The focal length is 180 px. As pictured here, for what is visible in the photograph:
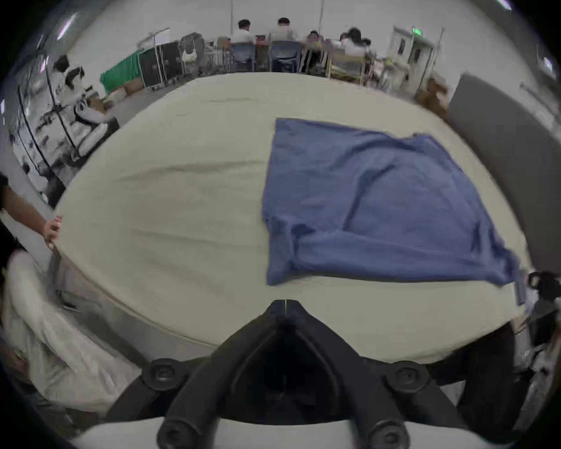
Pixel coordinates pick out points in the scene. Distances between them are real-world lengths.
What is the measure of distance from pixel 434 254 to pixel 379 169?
20.8cm

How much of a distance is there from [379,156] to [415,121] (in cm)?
51.0

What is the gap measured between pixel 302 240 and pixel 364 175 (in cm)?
20.6

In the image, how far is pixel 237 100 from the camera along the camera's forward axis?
0.539 meters

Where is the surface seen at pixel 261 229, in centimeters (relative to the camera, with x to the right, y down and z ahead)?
(-2.8, 0.7, 25.8)

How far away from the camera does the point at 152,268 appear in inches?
8.80

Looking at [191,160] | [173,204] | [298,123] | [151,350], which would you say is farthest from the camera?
[298,123]

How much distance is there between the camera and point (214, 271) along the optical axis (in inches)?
8.83

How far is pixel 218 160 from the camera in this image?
0.345m

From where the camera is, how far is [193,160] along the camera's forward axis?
1.151 feet

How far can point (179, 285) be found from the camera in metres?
0.212

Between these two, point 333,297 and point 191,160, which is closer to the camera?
point 333,297

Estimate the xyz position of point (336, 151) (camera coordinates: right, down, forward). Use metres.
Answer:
(0.123, -0.162, 0.362)

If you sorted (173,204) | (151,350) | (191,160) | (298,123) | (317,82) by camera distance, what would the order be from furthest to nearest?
(317,82) → (298,123) → (191,160) → (173,204) → (151,350)

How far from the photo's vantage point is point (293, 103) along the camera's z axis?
51.9cm

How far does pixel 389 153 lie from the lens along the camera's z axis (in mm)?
374

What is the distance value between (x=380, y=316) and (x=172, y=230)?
1.089ft

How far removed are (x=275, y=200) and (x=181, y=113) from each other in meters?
0.568

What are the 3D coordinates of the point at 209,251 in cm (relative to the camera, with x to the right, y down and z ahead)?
(-10.1, 3.8, 24.0)

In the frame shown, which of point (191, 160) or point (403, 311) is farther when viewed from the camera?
point (191, 160)

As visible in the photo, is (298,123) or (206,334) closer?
(206,334)

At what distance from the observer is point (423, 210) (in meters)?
0.276

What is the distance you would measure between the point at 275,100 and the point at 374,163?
1.390ft
